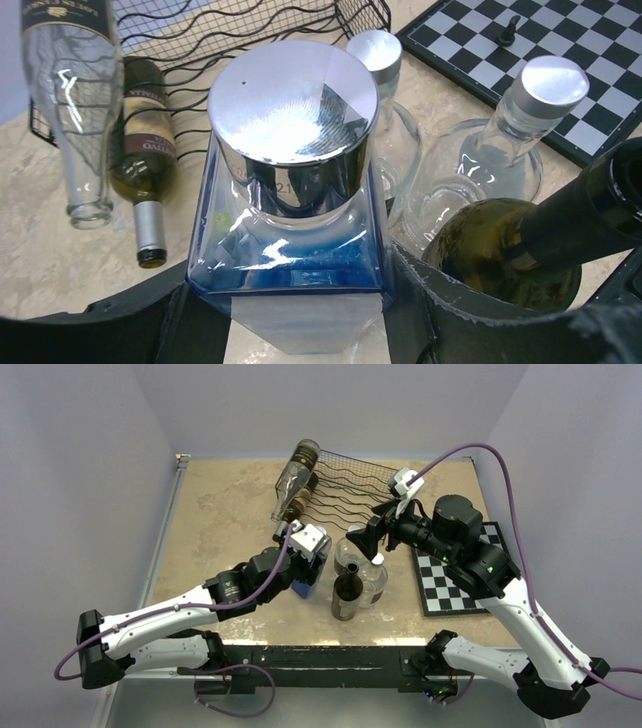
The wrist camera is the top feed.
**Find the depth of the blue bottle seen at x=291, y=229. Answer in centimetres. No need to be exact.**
~8 centimetres

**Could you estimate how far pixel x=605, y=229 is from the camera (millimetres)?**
~97 millimetres

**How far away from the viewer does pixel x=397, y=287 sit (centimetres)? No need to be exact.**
~10 centimetres

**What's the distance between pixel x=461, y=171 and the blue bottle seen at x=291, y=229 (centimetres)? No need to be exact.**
~19 centimetres

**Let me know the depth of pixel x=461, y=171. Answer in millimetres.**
~239 millimetres

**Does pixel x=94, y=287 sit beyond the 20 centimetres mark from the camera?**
yes

